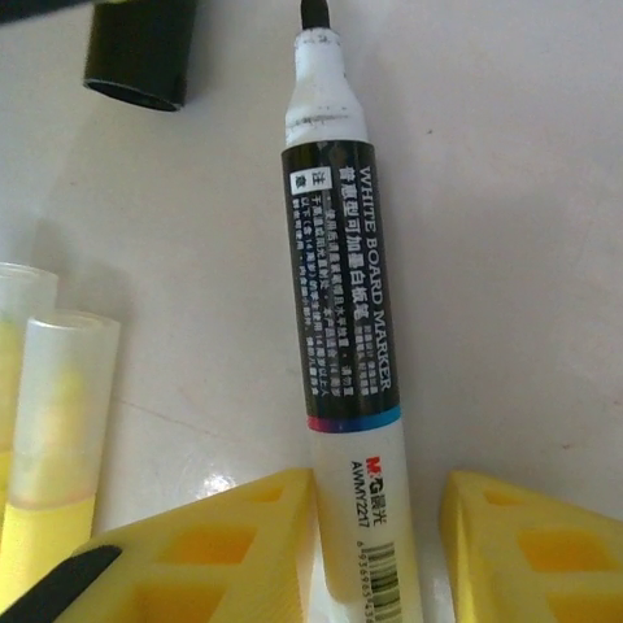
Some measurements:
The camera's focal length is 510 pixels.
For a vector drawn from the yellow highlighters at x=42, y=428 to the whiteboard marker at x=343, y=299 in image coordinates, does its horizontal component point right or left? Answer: right
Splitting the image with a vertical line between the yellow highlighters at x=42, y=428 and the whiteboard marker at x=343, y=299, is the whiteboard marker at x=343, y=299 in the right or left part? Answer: right
